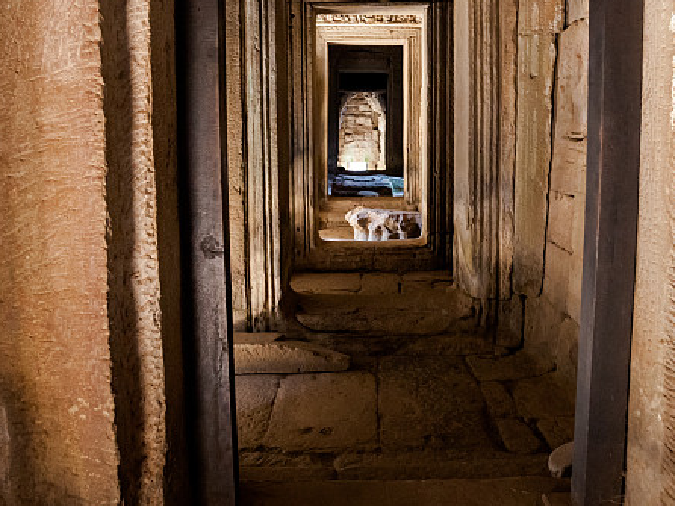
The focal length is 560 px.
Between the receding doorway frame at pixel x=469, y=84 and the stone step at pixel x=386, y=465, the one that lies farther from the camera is the receding doorway frame.
